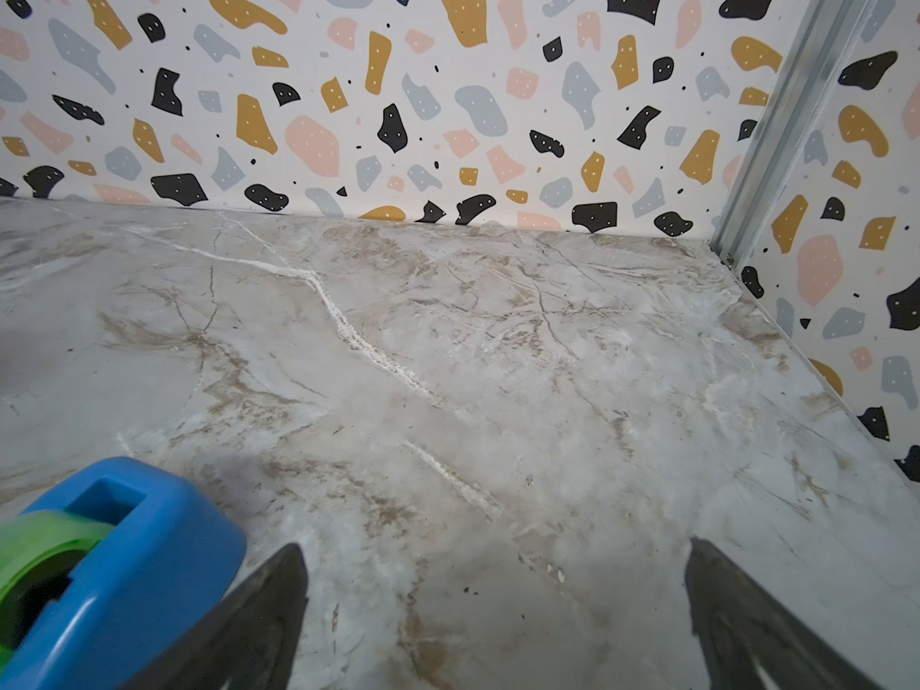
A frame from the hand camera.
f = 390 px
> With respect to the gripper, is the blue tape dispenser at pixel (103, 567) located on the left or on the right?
left
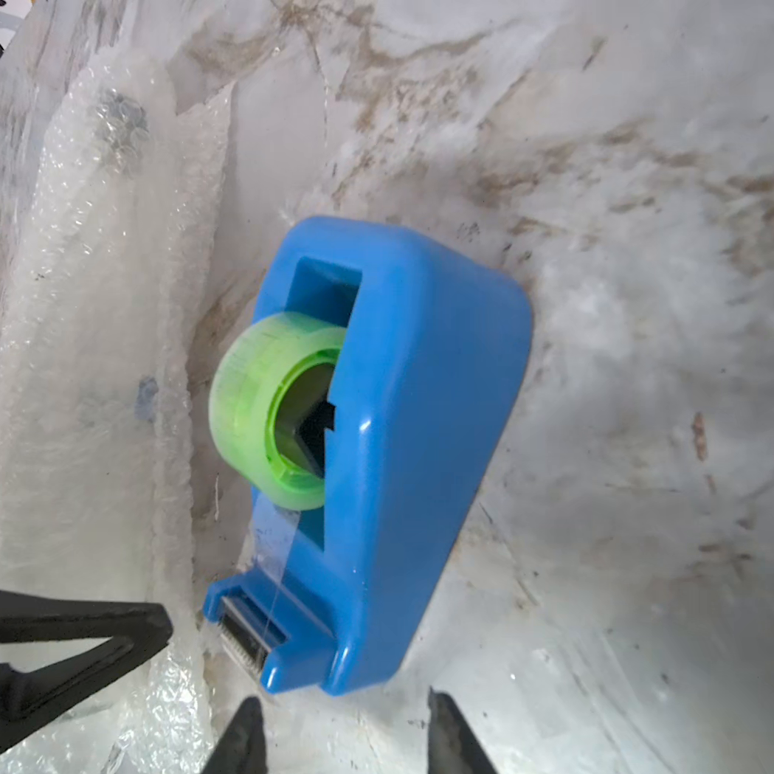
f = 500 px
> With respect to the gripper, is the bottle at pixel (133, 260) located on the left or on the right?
left
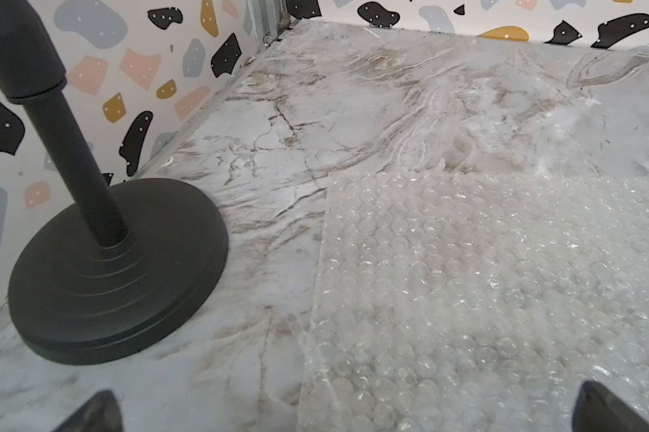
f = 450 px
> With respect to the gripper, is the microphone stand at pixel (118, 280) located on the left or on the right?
left
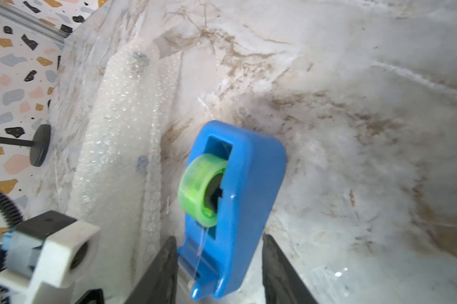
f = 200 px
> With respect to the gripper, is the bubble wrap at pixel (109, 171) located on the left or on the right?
left
